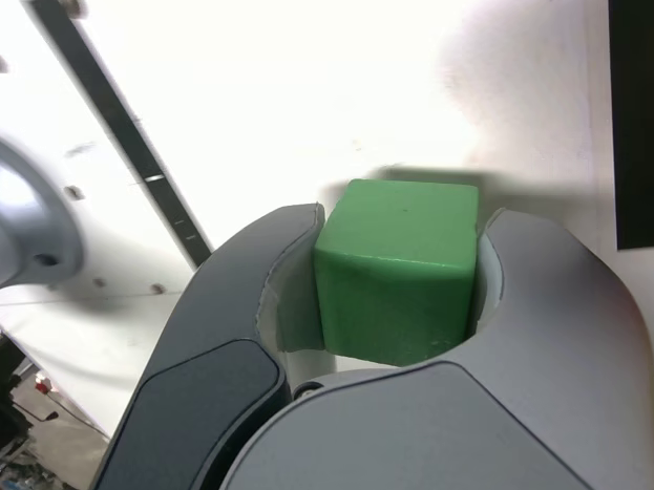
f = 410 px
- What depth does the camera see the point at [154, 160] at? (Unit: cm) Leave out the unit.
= 18.6
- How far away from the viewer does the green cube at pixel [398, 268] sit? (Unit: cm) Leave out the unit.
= 9.7
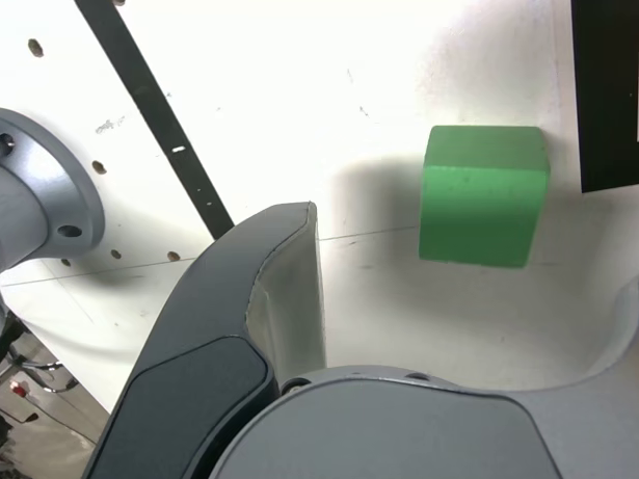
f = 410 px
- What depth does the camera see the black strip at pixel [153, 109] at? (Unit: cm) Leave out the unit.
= 20.5
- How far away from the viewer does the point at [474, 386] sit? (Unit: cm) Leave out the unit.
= 25.2
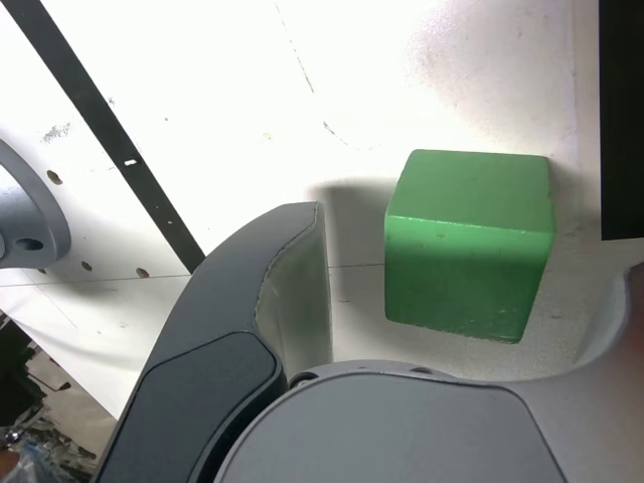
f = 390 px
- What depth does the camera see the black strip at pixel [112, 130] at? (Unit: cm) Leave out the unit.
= 17.3
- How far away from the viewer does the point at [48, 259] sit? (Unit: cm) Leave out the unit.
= 24.2
